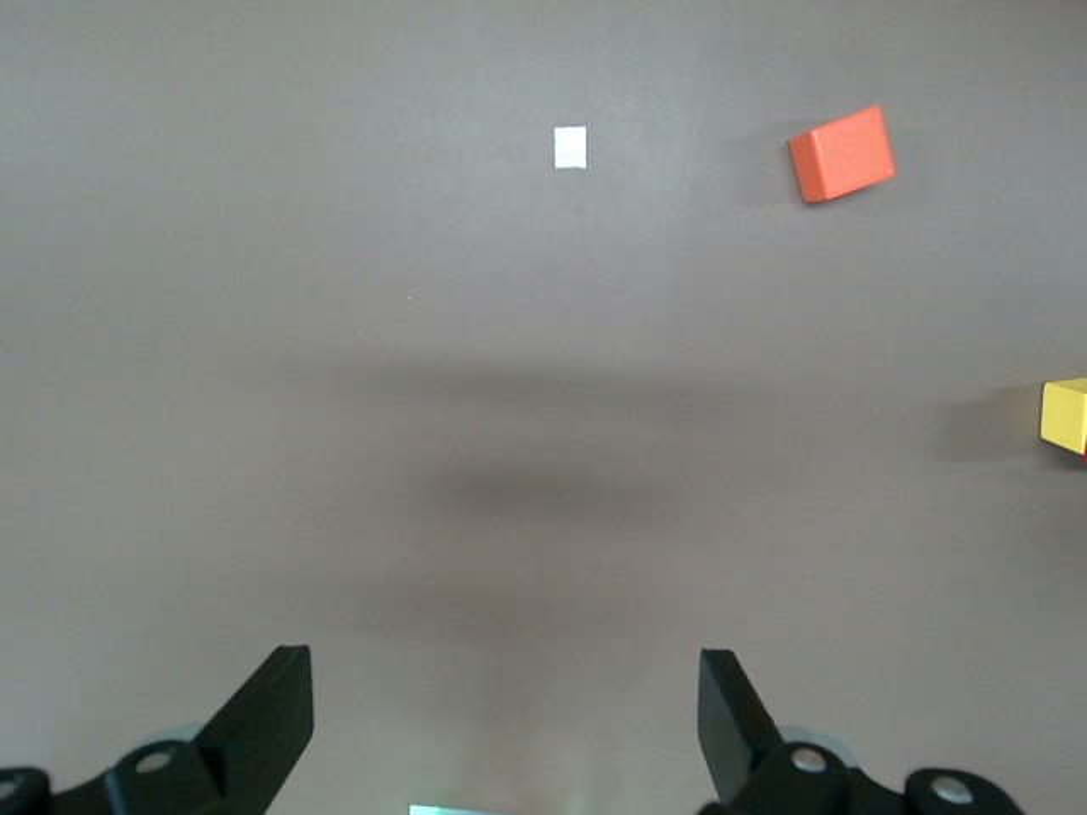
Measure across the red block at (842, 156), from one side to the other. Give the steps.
Actual span ~ 4.9 cm
Edges: (830, 122), (854, 190)
Span in the image = sqrt((854 - 830)**2 + (190 - 122)**2) = 72 px
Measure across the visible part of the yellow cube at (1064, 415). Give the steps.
Actual span ~ 5.4 cm
Edges: (1064, 381), (1064, 447)
Span in the image = 447 - 381 = 66 px
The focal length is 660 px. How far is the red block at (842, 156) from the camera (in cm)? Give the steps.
Depth = focal length * actual span / span in the image = 660 * 4.9 / 72 = 44.9 cm
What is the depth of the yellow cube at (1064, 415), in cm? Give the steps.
Depth = focal length * actual span / span in the image = 660 * 5.4 / 66 = 54.0 cm
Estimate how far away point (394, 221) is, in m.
0.51
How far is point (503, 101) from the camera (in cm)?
48.9
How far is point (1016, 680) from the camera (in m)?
0.61
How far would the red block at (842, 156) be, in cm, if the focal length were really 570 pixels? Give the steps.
Depth = focal length * actual span / span in the image = 570 * 4.9 / 72 = 38.8 cm
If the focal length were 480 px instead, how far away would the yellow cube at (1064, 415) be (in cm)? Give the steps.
Depth = focal length * actual span / span in the image = 480 * 5.4 / 66 = 39.3 cm
